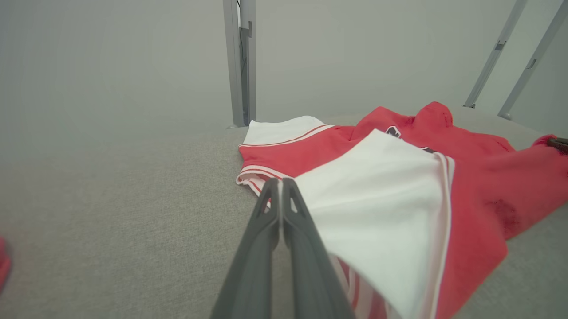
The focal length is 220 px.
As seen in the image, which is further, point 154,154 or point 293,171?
point 154,154

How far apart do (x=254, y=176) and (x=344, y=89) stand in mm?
599

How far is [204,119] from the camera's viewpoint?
1.982ft

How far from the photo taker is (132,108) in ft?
1.72

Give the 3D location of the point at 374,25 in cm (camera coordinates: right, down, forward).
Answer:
(26.0, -41.9, 62.4)

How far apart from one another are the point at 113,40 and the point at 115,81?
85mm

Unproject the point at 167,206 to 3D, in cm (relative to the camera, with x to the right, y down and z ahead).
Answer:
(-10.9, 3.5, 20.1)

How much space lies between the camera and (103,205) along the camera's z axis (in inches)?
7.93

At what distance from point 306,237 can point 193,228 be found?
142 mm

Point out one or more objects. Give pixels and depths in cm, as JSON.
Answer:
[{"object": "white cloth", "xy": [381, 195], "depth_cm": 14.4}]

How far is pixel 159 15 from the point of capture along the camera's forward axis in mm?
444

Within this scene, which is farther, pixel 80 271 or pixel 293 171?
pixel 293 171

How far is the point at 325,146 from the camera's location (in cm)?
28.2

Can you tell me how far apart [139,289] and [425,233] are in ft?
0.62

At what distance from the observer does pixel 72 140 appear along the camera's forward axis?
512 mm

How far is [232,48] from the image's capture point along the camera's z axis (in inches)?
21.00

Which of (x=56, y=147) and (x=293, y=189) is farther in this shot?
(x=56, y=147)

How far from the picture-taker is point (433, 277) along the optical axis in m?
0.12
